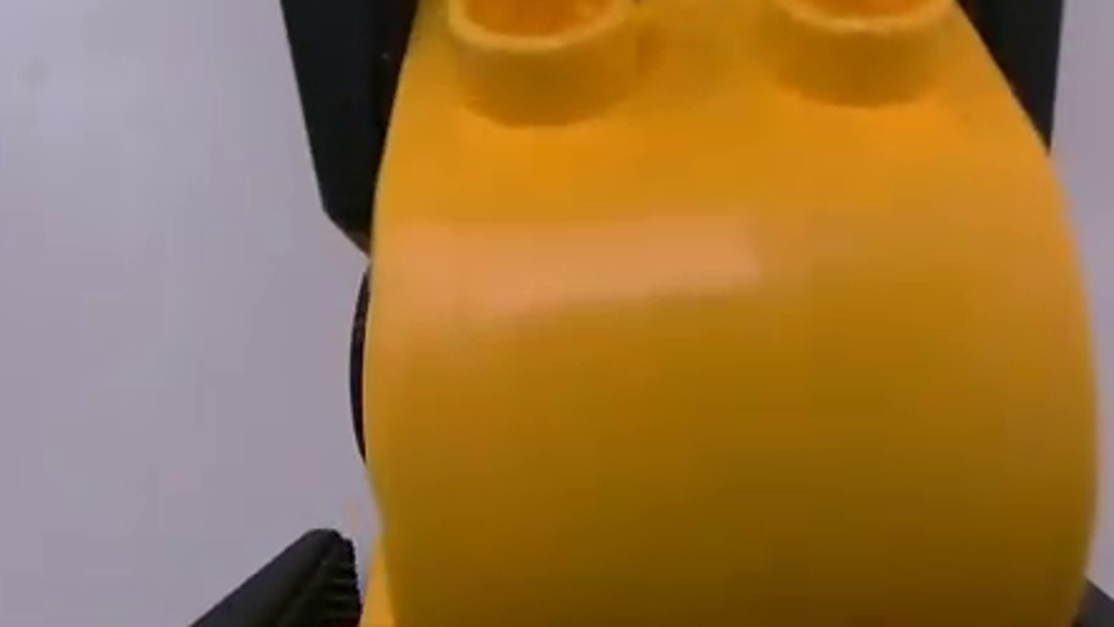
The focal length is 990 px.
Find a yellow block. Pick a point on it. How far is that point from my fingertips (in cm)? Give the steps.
Where the fingertips would meet: pixel (658, 585), depth ≈ 9.5 cm
Yellow block: pixel (729, 373), depth ≈ 4.6 cm
Forward = object depth - fingertip depth = 4.6 - 9.5 = -4.9 cm
Right of the fingertips ≈ 0.3 cm
Down from the fingertips ≈ -2.8 cm
Distance = √(forward² + right² + down²) = √((-4.9)² + 0.3² + (-2.8)²) = 5.7 cm
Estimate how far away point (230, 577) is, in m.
0.104
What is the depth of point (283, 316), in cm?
12.6
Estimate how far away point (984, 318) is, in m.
0.047
